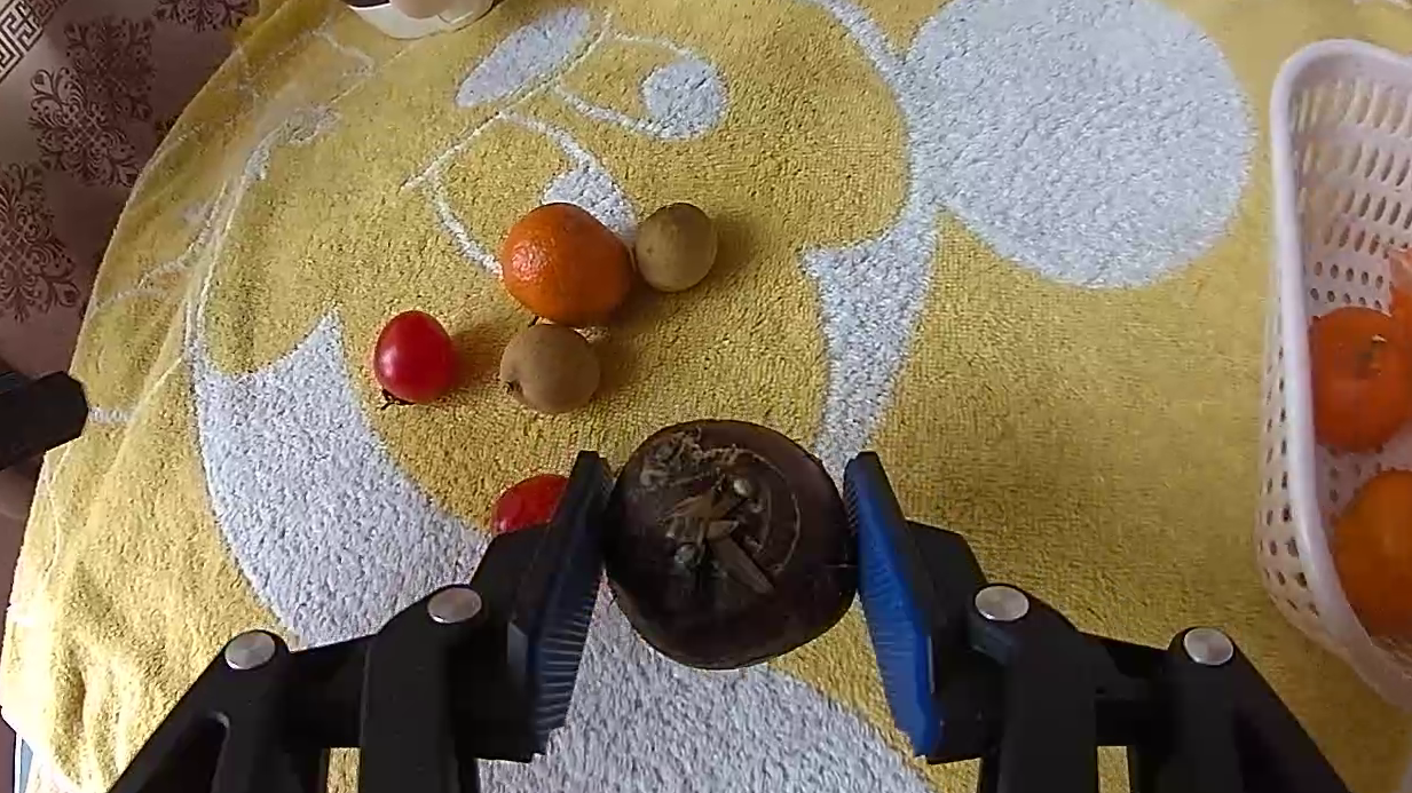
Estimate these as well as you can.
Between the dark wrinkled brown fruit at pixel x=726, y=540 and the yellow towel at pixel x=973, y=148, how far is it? 7 inches.
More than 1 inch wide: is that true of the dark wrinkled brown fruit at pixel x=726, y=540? Yes.
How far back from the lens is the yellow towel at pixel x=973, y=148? 9 inches.
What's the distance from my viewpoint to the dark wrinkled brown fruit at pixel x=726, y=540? 4 inches.
